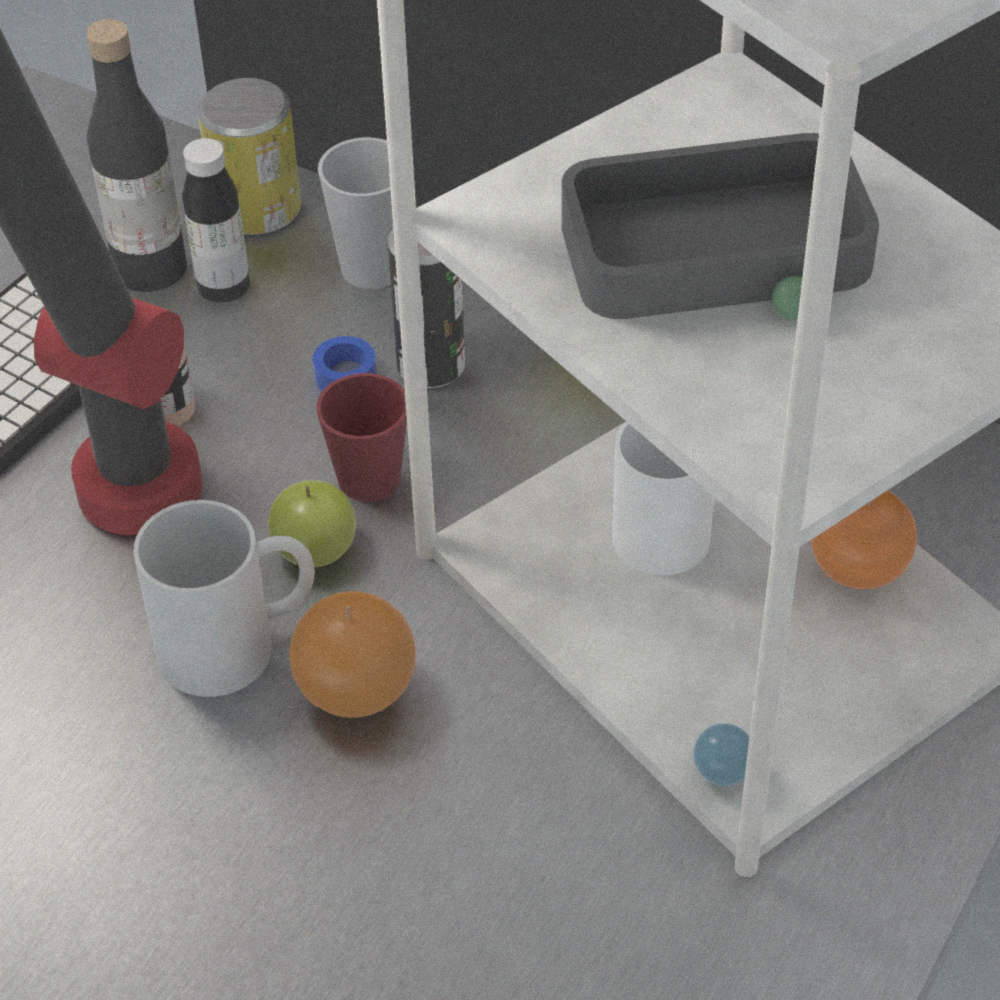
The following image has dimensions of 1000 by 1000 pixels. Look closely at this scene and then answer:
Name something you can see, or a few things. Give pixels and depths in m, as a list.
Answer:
- can (255,149): 1.711 m
- mug (217,617): 1.403 m

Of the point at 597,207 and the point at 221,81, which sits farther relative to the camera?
the point at 221,81

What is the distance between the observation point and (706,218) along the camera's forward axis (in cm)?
130.0

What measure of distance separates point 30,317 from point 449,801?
560 mm

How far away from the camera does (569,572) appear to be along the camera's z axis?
1513mm

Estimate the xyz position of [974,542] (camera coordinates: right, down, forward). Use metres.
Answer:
(0.340, 0.030, 1.542)

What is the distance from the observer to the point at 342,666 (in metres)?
1.39

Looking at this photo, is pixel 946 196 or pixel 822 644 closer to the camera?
pixel 946 196

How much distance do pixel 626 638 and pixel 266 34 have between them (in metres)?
0.93

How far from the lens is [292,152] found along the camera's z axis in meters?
1.75

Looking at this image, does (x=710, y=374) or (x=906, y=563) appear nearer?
(x=710, y=374)

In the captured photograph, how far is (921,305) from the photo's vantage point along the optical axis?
1250mm

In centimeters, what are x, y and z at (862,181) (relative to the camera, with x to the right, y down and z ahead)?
(22.3, -19.6, 132.6)

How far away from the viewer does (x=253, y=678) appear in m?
1.47

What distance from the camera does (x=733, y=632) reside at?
147.4 centimetres

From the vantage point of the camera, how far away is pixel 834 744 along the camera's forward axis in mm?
1410

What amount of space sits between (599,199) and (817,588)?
0.35 meters

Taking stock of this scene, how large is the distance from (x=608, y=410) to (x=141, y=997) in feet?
1.90
